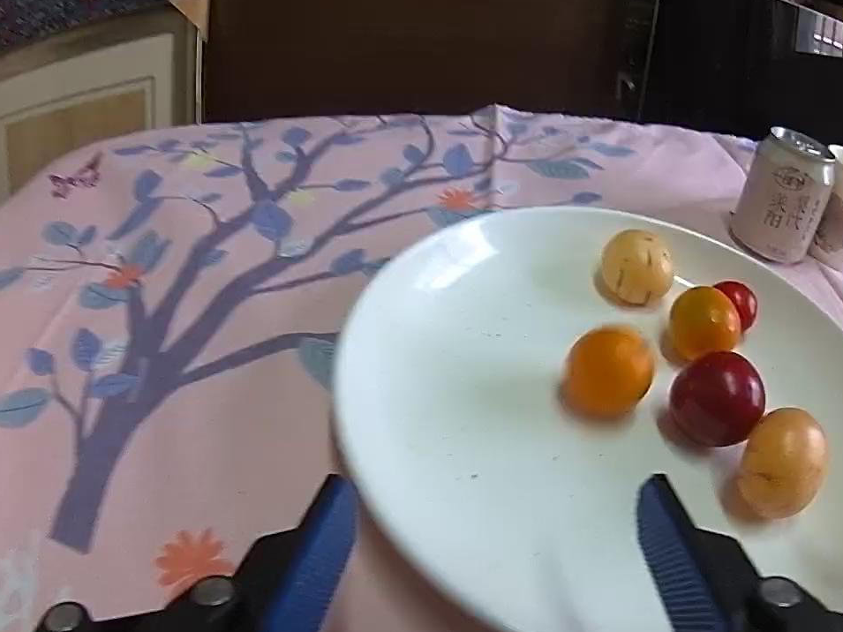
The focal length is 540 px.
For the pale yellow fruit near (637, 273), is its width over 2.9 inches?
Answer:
Nope.
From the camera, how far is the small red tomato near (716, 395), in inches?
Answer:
8.0
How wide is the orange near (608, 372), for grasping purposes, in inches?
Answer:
1.4
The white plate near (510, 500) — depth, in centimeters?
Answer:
19.6
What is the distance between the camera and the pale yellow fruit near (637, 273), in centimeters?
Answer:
27.7
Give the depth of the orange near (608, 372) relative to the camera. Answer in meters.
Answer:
0.209
